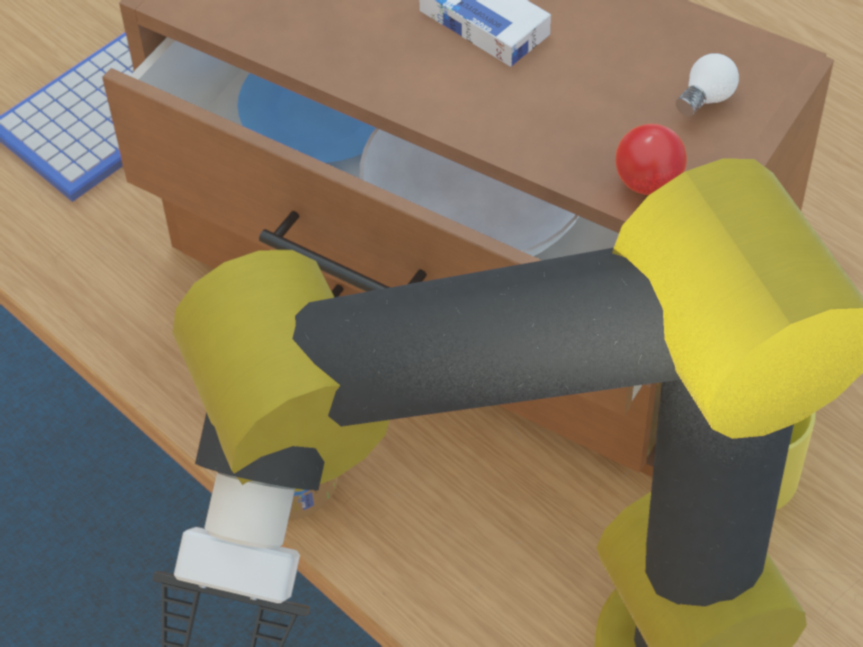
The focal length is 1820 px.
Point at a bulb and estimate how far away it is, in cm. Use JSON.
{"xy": [708, 84], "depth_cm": 133.1}
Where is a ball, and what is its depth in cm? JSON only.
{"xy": [650, 158], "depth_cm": 126.7}
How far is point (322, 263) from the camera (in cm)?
137.1
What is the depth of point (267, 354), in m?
1.13
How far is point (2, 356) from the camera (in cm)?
245.0
